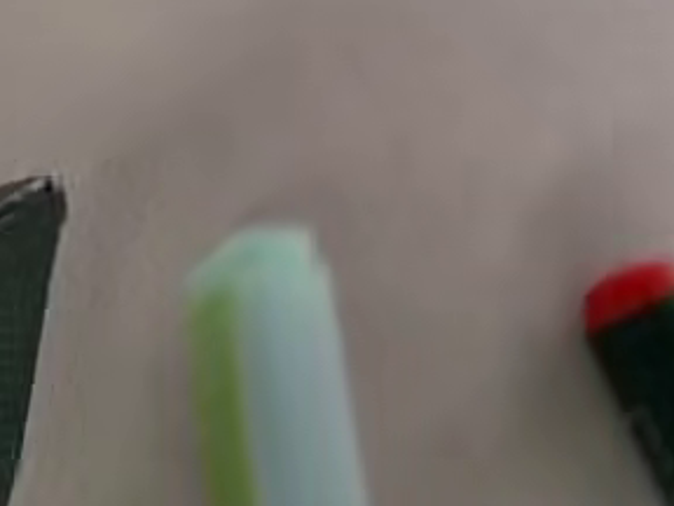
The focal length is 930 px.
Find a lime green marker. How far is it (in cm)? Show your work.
Position in the image: (293, 450)
Edge pixels: (205, 475), (355, 450)
Size in the image = √((355 − 205)² + (475 − 450)²) = 152 px
True size ≈ 2.1 cm
Distance from the camera = focal length × true size ÷ size in the image = 930 × 2.1 ÷ 152 = 12.8 cm
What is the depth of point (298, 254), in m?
0.14
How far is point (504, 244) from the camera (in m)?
0.15
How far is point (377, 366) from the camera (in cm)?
13.5
